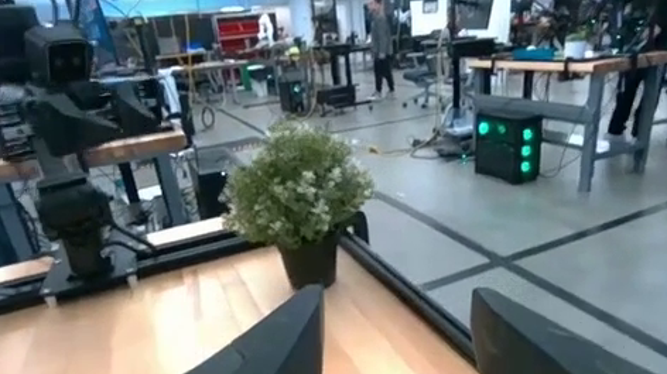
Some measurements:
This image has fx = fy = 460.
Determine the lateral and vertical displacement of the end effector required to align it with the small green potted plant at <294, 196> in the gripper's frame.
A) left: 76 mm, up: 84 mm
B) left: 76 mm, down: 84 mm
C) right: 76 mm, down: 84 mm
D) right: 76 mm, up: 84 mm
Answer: B
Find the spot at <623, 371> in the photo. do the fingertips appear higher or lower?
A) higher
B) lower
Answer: A
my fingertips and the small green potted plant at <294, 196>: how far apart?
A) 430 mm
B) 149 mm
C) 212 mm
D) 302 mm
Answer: A
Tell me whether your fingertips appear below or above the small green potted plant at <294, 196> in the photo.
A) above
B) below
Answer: B
